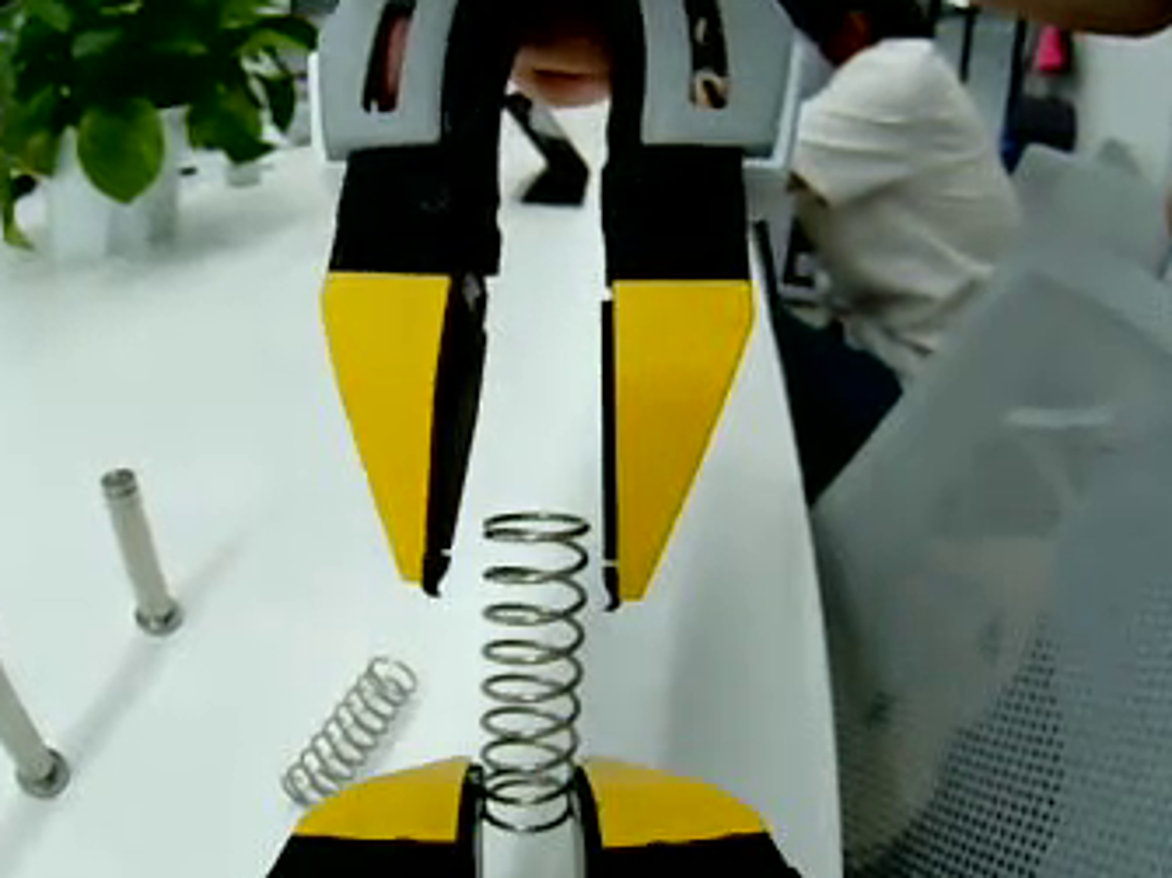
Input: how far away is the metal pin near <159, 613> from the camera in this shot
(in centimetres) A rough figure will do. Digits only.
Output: 22
